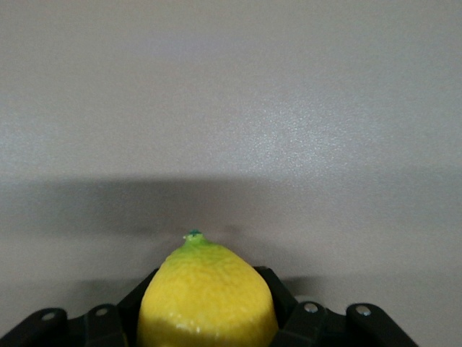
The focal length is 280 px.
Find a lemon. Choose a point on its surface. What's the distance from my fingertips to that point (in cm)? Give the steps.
Where the fingertips would meet: at (214, 276), depth ≈ 16.4 cm
Lemon: at (206, 299), depth ≈ 10.4 cm
Ahead = object depth − fingertip depth = 10.4 − 16.4 = -6.0 cm
Right of the fingertips ≈ 0.1 cm
Down from the fingertips ≈ -1.3 cm
Total distance = √(ahead² + right² + down²) = √((-6.0)² + 0.1² + (-1.3)²) = 6.1 cm
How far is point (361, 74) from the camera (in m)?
0.150
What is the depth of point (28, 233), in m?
0.151
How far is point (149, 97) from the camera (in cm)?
15.0
